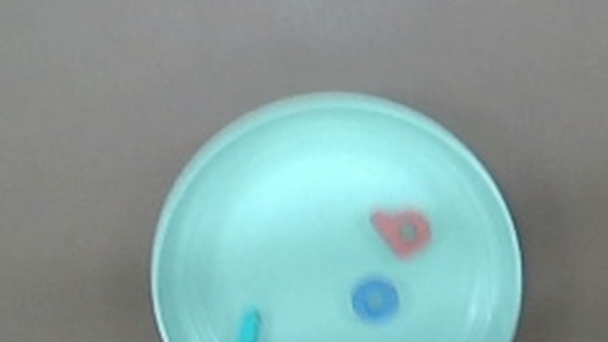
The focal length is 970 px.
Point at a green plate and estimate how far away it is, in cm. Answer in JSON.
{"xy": [336, 263], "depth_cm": 53.6}
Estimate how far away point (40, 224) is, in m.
0.538
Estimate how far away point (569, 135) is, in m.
0.531
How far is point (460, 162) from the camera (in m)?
0.510
